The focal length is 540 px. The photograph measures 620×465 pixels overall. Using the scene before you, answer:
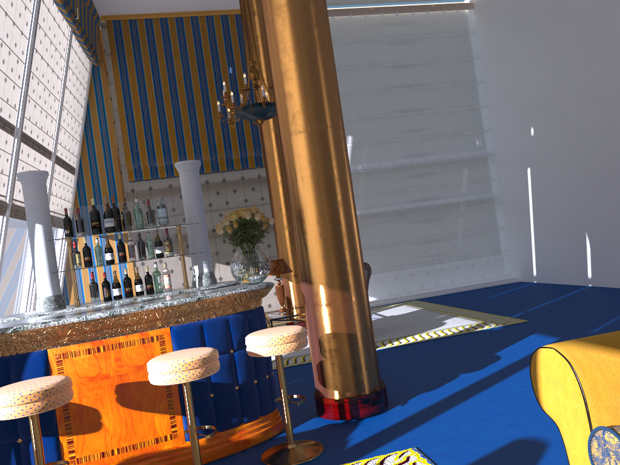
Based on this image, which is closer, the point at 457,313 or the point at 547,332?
the point at 547,332

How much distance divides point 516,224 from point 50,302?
871 cm

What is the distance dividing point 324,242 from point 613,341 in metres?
2.30

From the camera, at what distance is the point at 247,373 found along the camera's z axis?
3.66m

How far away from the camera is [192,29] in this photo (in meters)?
9.83

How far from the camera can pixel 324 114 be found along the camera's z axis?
3.89 meters

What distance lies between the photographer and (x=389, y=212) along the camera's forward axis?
10.5 meters

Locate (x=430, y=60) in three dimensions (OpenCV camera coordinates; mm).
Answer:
(2177, -3570, 10772)

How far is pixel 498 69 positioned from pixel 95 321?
947 centimetres

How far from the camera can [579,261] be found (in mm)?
8908

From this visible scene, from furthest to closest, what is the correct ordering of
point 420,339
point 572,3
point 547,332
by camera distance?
1. point 572,3
2. point 420,339
3. point 547,332

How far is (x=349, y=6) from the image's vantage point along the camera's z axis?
3433 centimetres

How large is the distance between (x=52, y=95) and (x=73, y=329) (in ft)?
18.8

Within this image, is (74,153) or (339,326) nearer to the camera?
(339,326)

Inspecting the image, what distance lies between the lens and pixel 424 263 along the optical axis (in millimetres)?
10570

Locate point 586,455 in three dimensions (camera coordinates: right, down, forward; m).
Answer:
(0.83, 0.68, 1.68)

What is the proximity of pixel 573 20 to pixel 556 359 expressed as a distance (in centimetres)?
814

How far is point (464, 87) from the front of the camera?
10.9 m

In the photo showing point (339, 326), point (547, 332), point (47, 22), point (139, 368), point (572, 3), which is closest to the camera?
point (139, 368)

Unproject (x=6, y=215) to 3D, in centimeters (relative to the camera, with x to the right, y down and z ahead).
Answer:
(-377, -27, 642)

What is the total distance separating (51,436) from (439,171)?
889cm

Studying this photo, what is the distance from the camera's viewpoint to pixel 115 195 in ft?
31.4

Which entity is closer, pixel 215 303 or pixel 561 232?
pixel 215 303
